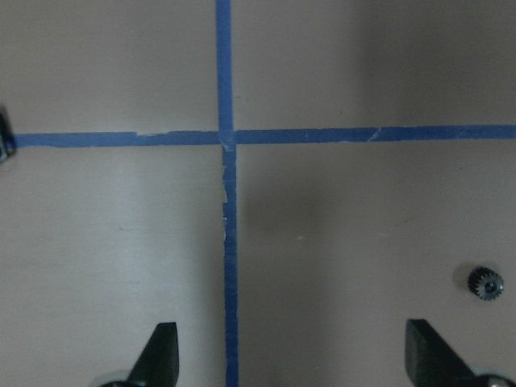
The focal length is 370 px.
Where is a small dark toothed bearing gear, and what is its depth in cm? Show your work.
Pixel: (486, 284)
Edges: (477, 295), (494, 272)
Size in the image = √((494 − 477)² + (295 − 272)²) = 29 px
Actual size ≈ 2.2 cm
Distance from the camera = focal length × actual size ÷ size in the image = 370 × 2.2 ÷ 29 = 28.1 cm
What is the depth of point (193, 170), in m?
0.266
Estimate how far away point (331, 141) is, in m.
0.264
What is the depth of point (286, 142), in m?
0.263
